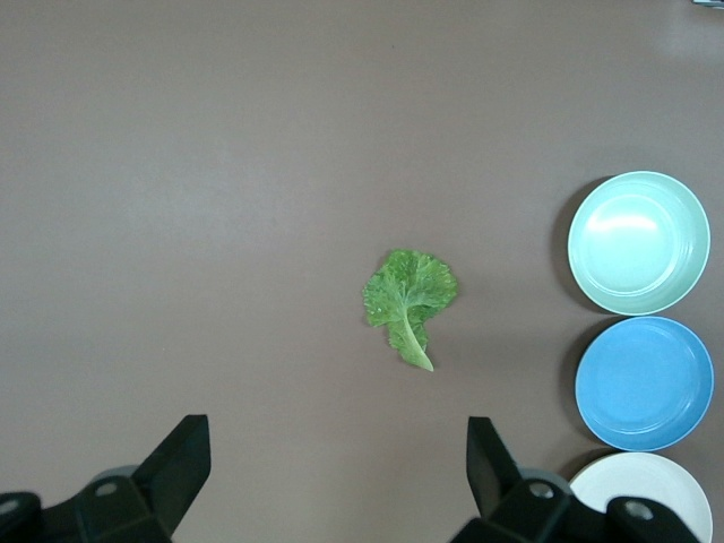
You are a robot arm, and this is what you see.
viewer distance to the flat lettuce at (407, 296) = 61.3 cm
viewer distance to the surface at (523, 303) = 63.1 cm
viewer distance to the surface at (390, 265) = 61.9 cm
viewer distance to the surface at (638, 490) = 64.2 cm
